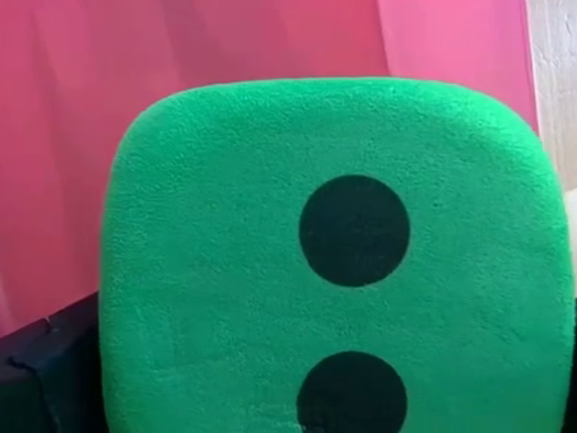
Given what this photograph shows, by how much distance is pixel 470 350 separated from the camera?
63mm

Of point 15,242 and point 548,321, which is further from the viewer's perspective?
point 15,242

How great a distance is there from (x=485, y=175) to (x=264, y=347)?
0.042 meters

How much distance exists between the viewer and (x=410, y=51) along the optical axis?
17.2 centimetres

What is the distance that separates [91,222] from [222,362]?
12.3cm

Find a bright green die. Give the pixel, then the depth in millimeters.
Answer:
(339, 261), 62 millimeters

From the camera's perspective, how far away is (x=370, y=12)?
0.168m

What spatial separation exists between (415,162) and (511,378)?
0.120 feet

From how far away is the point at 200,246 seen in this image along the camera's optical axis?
2.44 inches

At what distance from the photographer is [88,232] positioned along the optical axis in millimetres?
163

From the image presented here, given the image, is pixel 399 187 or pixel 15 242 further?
pixel 15 242

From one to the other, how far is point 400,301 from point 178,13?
0.144 metres

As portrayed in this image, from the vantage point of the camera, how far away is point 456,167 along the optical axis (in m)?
0.061

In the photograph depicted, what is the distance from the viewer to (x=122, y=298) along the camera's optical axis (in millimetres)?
63

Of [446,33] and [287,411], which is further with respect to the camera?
[446,33]

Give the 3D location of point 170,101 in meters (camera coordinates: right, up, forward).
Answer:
(-0.018, 0.018, 0.063)

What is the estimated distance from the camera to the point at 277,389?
0.063 metres

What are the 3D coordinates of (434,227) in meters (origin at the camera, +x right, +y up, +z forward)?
(0.022, -0.002, 0.062)
